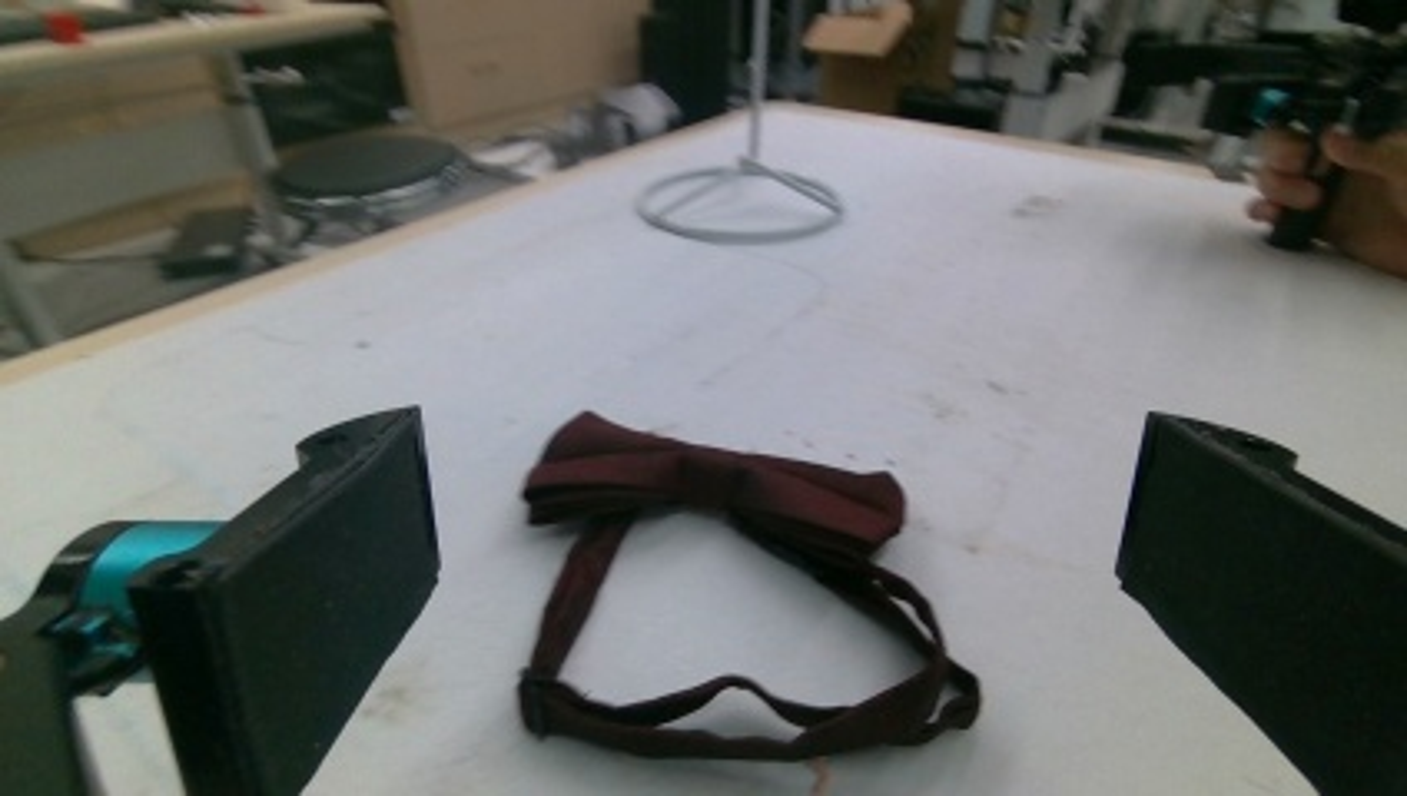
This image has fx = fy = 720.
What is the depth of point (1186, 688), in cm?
18.8
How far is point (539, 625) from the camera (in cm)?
20.6
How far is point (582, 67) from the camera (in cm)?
318.2
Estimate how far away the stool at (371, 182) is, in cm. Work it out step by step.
Real size ≈ 28.7 cm
Endpoints: (277, 192), (462, 174)
Size in the image = √((462 - 277)² + (192 - 174)²) = 186 px
Distance from the camera = focal length × real size / size in the image = 720 × 28.7 / 186 = 111.1 cm
